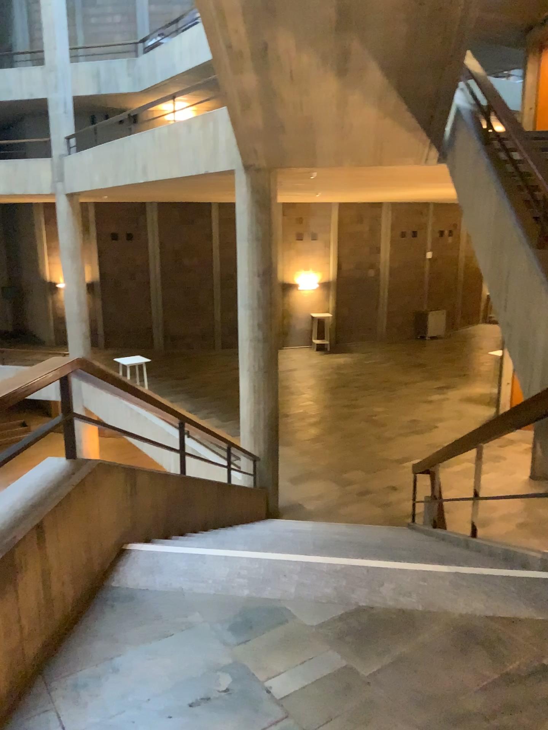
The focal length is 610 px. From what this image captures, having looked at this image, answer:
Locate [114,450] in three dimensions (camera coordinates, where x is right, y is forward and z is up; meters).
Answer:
(-0.84, 3.19, -0.49)

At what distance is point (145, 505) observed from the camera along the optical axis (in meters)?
3.18

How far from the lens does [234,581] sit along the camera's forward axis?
2.57 metres

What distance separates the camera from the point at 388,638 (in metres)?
2.22

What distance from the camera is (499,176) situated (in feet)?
14.6

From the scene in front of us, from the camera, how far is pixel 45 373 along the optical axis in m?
2.38

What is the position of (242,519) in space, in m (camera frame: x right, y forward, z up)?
(-0.24, 4.75, -1.27)

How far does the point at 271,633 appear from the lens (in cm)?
225

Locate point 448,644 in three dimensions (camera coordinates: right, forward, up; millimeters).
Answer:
(635, 2193, -1042)

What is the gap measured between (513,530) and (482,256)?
196 centimetres

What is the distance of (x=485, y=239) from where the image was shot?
431 cm

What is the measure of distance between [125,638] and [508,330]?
10.9 ft

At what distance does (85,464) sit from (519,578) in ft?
6.27

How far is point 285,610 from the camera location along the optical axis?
2.38 m

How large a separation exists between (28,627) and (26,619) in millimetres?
40

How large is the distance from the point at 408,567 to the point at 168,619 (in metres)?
1.07

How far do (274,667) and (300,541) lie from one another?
5.36ft

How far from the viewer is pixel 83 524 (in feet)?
7.95
